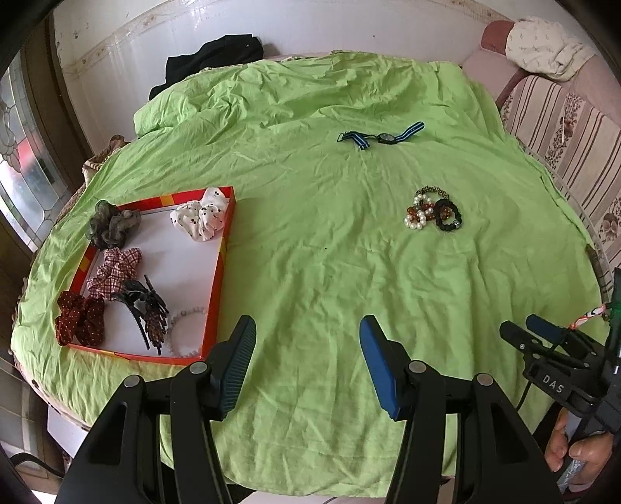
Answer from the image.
Say whether pixel column 482, row 267 is located less than 22 in from the camera that shot this.
A: Yes
B: No
Answer: A
What's farther from the viewpoint: pixel column 330, row 409 or pixel column 227, row 216?
A: pixel column 227, row 216
B: pixel column 330, row 409
Answer: A
Is pixel column 348, row 244 nearer than 21 in to the camera or not?
A: Yes
B: No
Answer: A
For the log: distance between pixel column 482, row 267 and pixel column 330, row 409?
A: 5 in
B: 10 in
Answer: B
Q: distance between pixel column 349, row 106 and pixel column 265, row 293?
A: 10 in
B: 42 in
C: 20 in
Answer: C
How far away from the viewer does pixel column 169, row 220 sit?
A: 21 in
B: 32 in
C: 9 in
D: 13 in
Answer: D
How far is pixel column 349, row 106 from me, looking through this camera?
A: 20 in
B: 9 in
C: 4 in
D: 42 in
Answer: A
